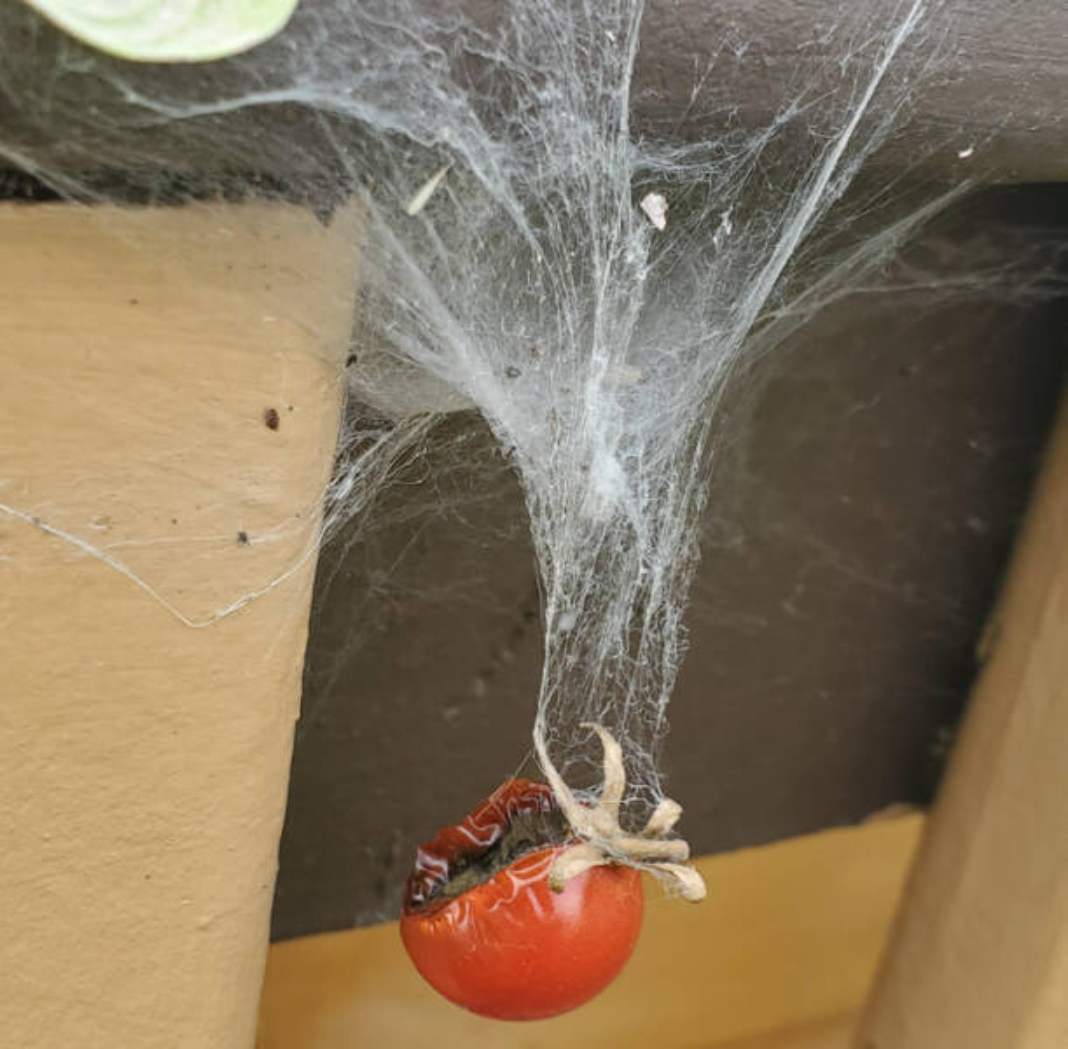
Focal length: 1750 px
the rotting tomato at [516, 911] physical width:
24 millimeters
